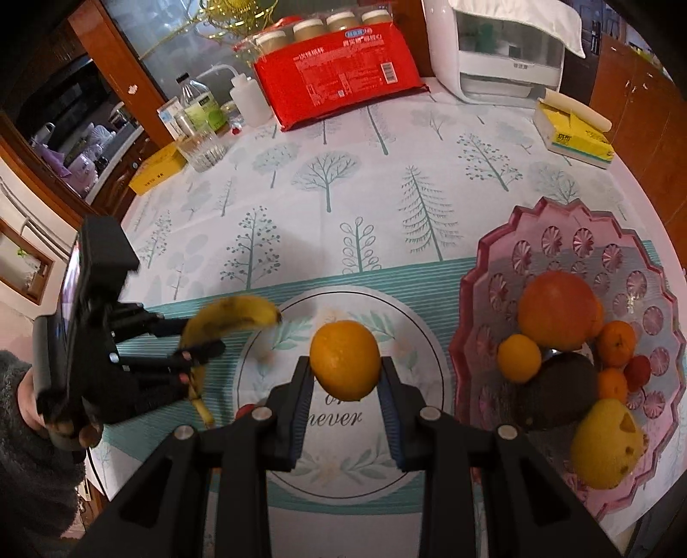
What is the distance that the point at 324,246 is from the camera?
0.280 metres

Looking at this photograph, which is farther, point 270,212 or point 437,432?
point 270,212

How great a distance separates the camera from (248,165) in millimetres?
390

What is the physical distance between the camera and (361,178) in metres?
0.312

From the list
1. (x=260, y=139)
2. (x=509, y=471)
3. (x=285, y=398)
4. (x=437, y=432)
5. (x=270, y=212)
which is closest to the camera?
(x=509, y=471)

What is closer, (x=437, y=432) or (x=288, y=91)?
(x=437, y=432)

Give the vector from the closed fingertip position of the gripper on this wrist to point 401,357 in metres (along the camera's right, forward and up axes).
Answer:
(0.048, 0.086, -0.016)

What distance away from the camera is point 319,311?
0.821ft

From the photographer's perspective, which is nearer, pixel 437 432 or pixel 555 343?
pixel 437 432

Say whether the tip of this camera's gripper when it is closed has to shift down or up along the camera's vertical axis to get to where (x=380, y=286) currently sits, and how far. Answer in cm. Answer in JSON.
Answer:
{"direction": "up", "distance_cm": 4.4}

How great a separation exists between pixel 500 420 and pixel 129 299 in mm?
519

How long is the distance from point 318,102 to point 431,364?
434mm

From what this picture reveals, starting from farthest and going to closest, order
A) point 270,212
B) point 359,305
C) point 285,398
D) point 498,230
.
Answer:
point 270,212 → point 359,305 → point 498,230 → point 285,398

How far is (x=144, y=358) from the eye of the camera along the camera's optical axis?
144 mm

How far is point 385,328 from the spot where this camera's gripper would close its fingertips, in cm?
10.6

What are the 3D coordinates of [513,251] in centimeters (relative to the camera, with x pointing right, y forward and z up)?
(13.4, 17.4, 3.5)

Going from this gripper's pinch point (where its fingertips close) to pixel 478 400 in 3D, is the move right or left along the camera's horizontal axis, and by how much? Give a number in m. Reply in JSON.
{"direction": "right", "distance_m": 0.081}

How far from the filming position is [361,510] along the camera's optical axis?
167 millimetres

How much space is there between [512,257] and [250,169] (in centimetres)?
39.6

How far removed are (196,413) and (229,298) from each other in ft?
0.479

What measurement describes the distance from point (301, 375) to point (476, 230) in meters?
0.237

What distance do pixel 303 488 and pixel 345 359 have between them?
167 millimetres

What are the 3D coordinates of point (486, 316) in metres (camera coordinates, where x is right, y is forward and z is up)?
(0.100, 0.165, -0.015)

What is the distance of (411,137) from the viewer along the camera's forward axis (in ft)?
1.082

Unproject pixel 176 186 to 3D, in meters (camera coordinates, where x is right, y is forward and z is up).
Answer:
(-0.358, 0.441, 0.232)

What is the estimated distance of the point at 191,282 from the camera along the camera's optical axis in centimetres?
30.8

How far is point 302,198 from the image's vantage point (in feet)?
1.049
